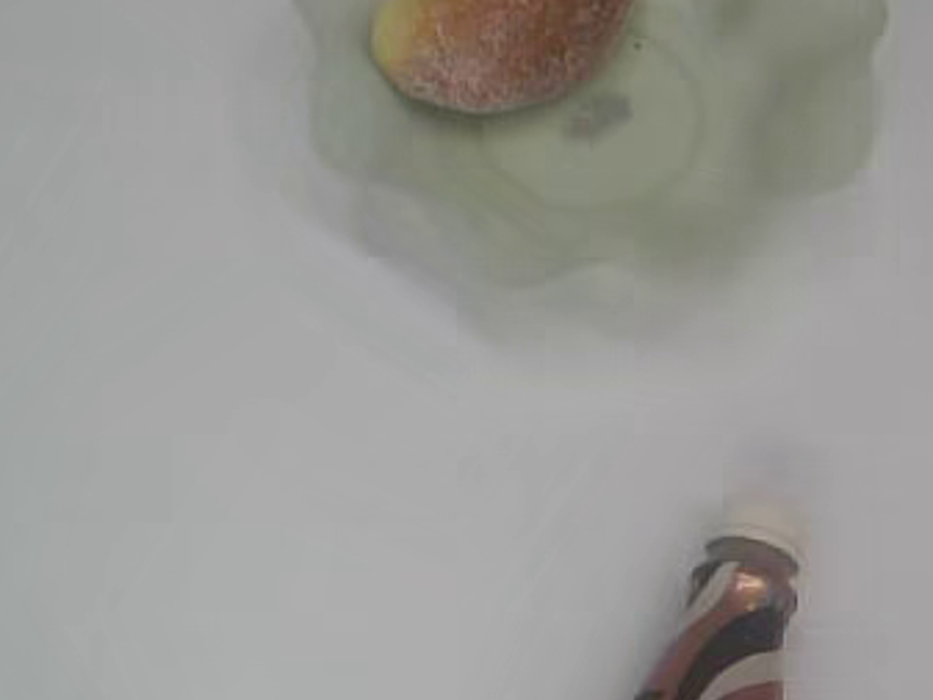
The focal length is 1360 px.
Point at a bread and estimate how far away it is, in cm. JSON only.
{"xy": [513, 12], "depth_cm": 49.4}
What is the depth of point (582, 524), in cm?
49.3
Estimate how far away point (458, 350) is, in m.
0.51
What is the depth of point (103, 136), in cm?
52.7
